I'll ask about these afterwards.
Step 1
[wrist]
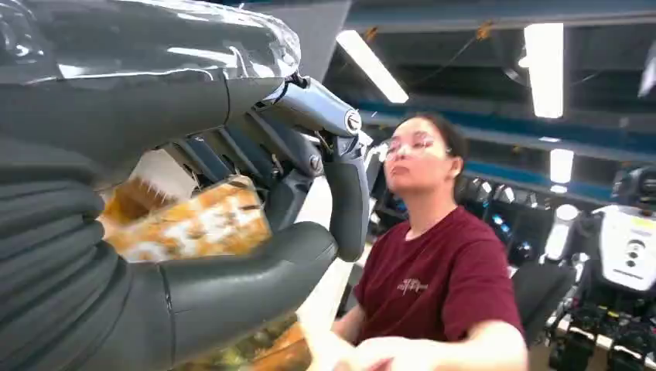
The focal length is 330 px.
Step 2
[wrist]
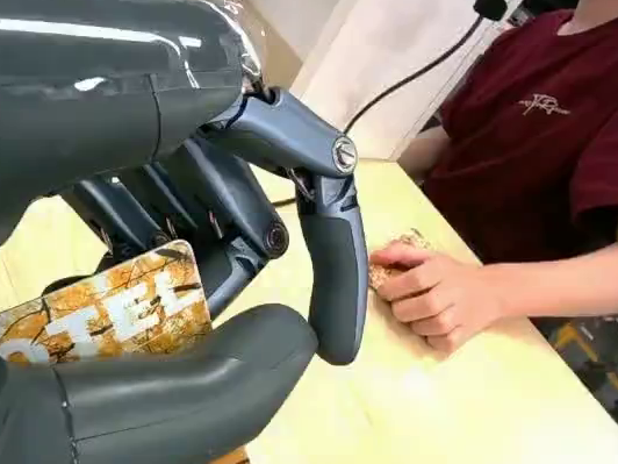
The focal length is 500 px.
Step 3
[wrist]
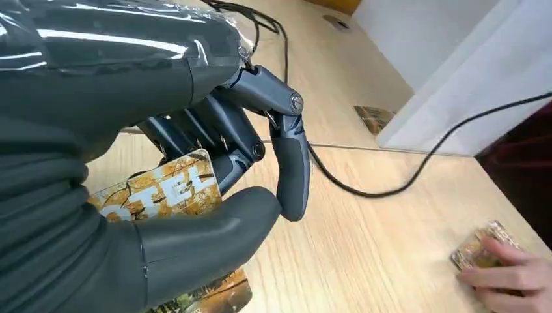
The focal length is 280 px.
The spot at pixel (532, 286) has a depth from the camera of 0.7 feet.
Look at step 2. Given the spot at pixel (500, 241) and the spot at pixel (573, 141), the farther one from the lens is the spot at pixel (500, 241).
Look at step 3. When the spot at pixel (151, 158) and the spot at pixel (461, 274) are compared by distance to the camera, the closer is the spot at pixel (151, 158).
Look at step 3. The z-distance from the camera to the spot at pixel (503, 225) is 1.2 feet.
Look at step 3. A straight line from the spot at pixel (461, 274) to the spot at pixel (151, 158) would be 1.0 feet long.
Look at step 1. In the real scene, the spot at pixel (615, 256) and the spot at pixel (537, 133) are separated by 7.8 feet, point to point.
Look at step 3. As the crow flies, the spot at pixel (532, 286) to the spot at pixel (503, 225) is 0.6 feet.
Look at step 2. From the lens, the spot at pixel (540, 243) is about 2.1 feet away.
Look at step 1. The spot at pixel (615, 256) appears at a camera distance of 4.8 feet.
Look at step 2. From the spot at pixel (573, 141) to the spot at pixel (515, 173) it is 0.3 feet.
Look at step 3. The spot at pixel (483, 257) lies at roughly 1.0 feet from the camera.
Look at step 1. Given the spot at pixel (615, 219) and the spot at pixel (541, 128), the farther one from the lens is the spot at pixel (541, 128).
